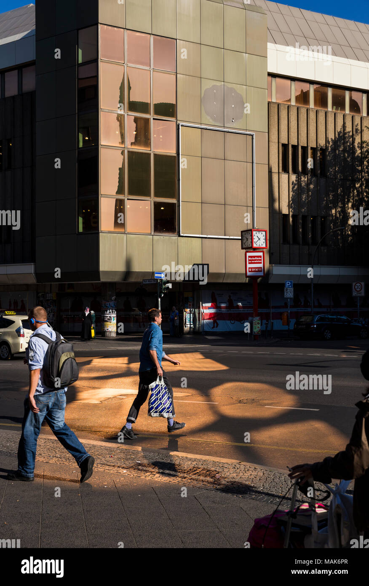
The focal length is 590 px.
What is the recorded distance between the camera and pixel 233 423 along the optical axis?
9484 millimetres

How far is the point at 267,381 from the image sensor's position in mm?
13992

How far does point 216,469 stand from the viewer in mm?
6367

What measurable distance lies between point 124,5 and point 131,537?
114 ft

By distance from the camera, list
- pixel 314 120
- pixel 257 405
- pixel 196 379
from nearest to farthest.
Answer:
pixel 257 405 → pixel 196 379 → pixel 314 120

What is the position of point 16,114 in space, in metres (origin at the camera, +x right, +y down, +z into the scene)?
(-10.82, -11.47, 38.25)

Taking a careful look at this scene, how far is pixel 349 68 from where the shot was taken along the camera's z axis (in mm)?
42938

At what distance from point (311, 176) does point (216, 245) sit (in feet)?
33.1

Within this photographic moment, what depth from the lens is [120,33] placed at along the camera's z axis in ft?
111

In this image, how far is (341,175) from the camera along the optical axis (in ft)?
140

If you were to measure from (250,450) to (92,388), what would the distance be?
21.1ft

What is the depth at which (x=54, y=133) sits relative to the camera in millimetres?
34375

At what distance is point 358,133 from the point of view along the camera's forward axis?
43312mm

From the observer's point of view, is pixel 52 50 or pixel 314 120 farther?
pixel 314 120

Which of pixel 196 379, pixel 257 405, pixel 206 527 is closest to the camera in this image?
pixel 206 527

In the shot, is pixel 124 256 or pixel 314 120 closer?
pixel 124 256

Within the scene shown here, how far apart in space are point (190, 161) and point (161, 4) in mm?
9237

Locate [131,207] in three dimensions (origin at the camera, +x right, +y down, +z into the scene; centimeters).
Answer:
(-305, -488, 3403)

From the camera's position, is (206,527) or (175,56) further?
(175,56)

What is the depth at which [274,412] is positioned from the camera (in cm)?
1033

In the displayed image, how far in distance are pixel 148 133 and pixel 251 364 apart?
2079 centimetres

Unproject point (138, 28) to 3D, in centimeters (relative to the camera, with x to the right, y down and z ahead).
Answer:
(-266, -1528, 3434)
